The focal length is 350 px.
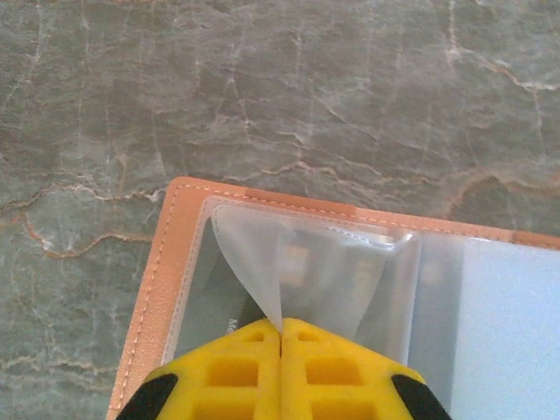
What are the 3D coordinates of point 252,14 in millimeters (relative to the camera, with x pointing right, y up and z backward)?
(-10, 70, -123)

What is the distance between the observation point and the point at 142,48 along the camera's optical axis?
12.6 cm

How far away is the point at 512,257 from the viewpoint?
9.6 cm

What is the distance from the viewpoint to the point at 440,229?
10.1 cm

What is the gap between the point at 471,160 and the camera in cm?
10.4

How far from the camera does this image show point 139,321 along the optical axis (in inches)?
4.24

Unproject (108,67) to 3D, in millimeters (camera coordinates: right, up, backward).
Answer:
(-63, 53, -127)

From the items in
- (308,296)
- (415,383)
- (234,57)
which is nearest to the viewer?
(415,383)

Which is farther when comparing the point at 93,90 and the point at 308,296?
the point at 93,90

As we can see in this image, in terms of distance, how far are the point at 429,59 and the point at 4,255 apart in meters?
0.156

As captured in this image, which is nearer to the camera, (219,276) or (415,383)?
(415,383)

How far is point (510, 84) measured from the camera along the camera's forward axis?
0.106 metres

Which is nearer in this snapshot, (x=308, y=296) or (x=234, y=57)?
(x=308, y=296)

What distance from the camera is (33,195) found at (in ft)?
0.397

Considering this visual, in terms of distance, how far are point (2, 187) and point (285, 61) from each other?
0.110m

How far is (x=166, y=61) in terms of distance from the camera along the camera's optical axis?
0.124 meters

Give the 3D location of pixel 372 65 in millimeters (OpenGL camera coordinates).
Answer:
(31, 48, -114)

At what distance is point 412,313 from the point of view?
0.096 meters

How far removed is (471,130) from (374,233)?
4.5 centimetres

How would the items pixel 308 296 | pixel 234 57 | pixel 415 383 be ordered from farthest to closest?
pixel 234 57, pixel 308 296, pixel 415 383

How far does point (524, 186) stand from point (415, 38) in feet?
0.192

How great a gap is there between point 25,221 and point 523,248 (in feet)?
0.518

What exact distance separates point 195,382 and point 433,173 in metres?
0.086
